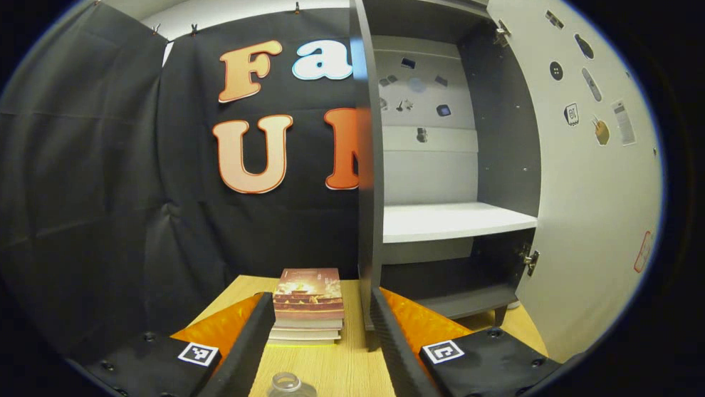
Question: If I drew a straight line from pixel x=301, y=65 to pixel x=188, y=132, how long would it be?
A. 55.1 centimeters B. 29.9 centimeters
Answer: A

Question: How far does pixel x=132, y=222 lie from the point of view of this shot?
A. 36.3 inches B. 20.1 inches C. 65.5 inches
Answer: B

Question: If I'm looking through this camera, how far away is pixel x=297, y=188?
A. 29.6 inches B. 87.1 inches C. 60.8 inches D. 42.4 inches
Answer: A

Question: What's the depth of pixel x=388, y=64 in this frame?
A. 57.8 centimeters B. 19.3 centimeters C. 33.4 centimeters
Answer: A

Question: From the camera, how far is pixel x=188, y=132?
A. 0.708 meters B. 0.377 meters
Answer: A

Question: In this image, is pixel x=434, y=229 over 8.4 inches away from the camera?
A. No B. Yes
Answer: B

